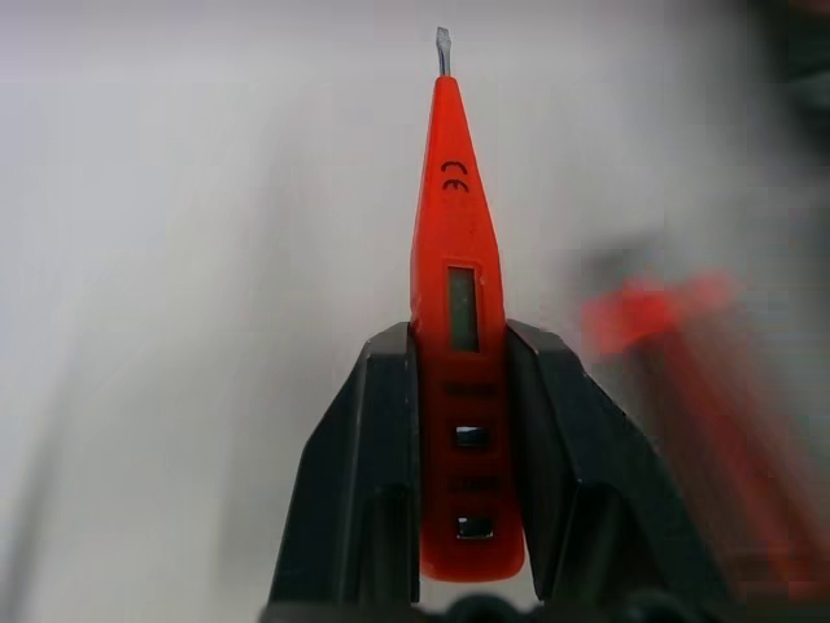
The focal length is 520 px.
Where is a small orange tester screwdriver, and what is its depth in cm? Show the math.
Pixel: (457, 305)
Edge pixels: (412, 307), (502, 303)
Size in the image = √((502 − 412)² + (307 − 303)²) = 90 px
Actual size ≈ 1.5 cm
Depth = focal length × actual size / size in the image = 520 × 1.5 / 90 = 8.7 cm
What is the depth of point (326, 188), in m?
0.15
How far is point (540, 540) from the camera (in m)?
0.07
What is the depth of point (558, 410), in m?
0.07
